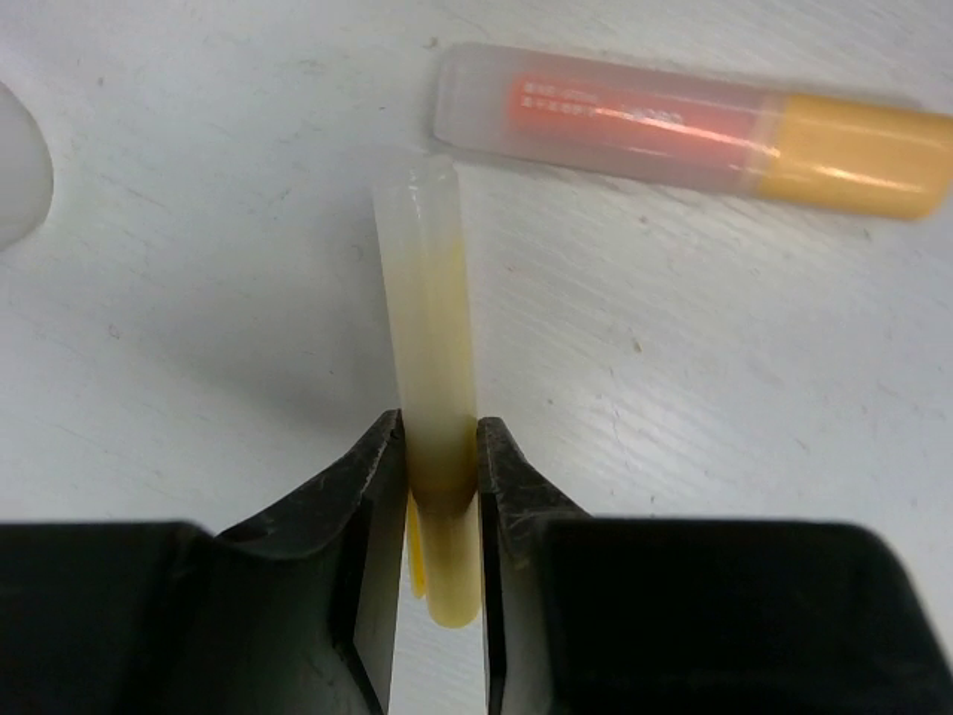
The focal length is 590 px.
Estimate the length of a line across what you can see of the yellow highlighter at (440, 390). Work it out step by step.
True span ≈ 1.8 cm
Edges: (400, 395), (474, 387)
Span in pixels = √((474 − 400)² + (395 − 387)²) = 74 px
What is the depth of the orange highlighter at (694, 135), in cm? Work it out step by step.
True span ≈ 2.3 cm
Edges: (686, 186), (703, 79)
Span in pixels = √((703 − 686)² + (186 − 79)²) = 108 px
Depth = focal length × true span ÷ span in pixels = 590 × 2.3 ÷ 108 = 12.6 cm
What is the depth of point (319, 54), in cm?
14.7
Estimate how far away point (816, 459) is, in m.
0.169
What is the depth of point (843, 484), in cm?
17.1
